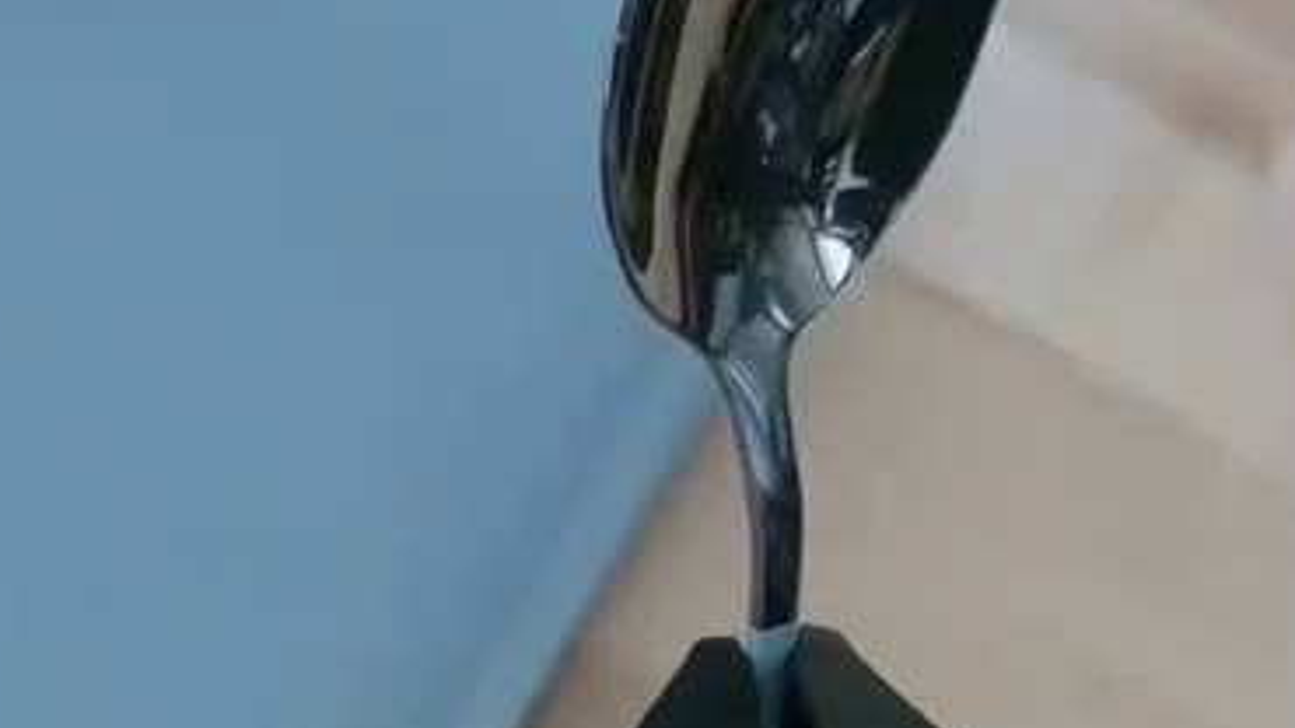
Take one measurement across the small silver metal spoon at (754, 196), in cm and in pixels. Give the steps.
Real size ≈ 2.5 cm
Edges: (600, 146), (876, 237)
Size in pixels = √((876 − 600)² + (237 − 146)²) = 291 px
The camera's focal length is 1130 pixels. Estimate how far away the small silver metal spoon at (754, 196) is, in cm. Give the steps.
Depth = focal length × real size / size in pixels = 1130 × 2.5 / 291 = 9.7 cm
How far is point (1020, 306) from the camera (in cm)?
20.6
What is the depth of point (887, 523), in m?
0.215
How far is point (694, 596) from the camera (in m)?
0.224
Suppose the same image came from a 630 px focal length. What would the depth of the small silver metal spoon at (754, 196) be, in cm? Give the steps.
Depth = focal length × real size / size in pixels = 630 × 2.5 / 291 = 5.4 cm
